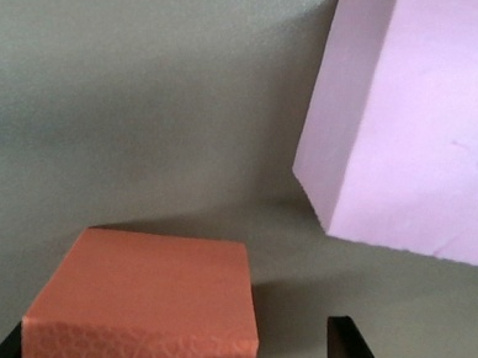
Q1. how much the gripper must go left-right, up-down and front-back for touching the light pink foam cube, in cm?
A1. Right by 6.3 centimeters, up by 6.8 centimeters and back by 5.1 centimeters

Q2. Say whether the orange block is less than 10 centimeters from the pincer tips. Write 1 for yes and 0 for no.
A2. 1

